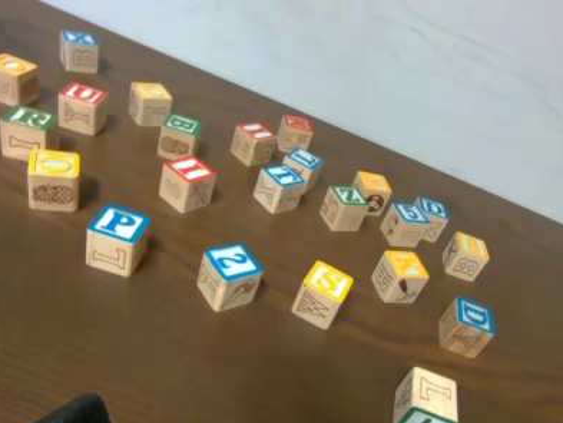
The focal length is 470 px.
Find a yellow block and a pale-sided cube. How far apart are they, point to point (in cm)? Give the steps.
Yellow block: at (327, 280), depth ≈ 32.3 cm
Pale-sided cube: at (231, 270), depth ≈ 29.6 cm
Gap across the image ≈ 6.1 cm
Depth gap = 32.3 − 29.6 = 2.7 cm
Straight-line distance = √(gap across the image² + depth gap²) = √(6.1² + 2.7²) = 6.7 cm
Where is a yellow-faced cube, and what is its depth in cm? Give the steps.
Position in the image: (467, 255)
Opposite edges: (456, 276), (475, 238)
Size in pixels = √((475 − 456)² + (276 − 238)²) = 42 px
True size ≈ 3.8 cm
Depth = focal length × true size ÷ size in pixels = 470 × 3.8 ÷ 42 = 42.5 cm
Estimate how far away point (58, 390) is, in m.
0.234
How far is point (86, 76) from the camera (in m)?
0.478
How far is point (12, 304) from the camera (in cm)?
26.0
